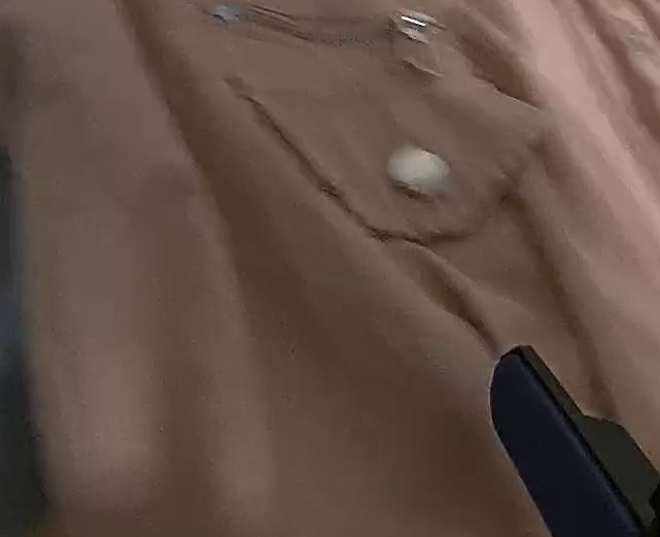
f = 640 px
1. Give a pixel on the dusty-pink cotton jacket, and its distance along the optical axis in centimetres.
(283, 108), 16.7 cm
